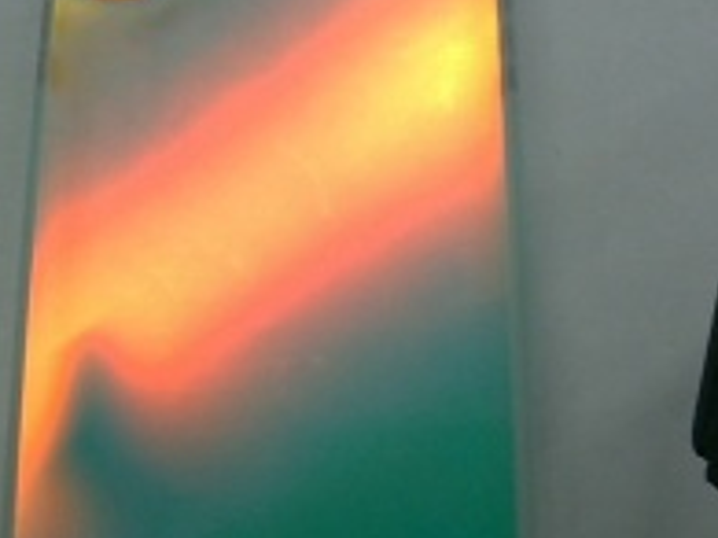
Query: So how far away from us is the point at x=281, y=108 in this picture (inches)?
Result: 5 inches
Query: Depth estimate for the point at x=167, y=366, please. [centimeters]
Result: 12 centimeters
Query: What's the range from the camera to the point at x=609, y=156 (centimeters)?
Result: 13 centimeters
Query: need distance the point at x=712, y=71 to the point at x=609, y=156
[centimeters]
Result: 2 centimeters
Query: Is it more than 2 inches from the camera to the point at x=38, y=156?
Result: Yep
